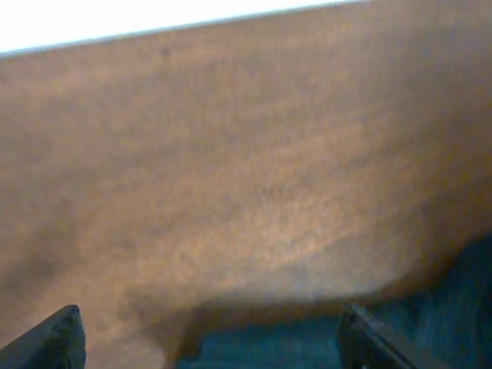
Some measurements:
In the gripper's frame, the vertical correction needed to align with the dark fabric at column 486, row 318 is 76 mm down.
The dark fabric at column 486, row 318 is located 189 mm from the end effector's fingertips.
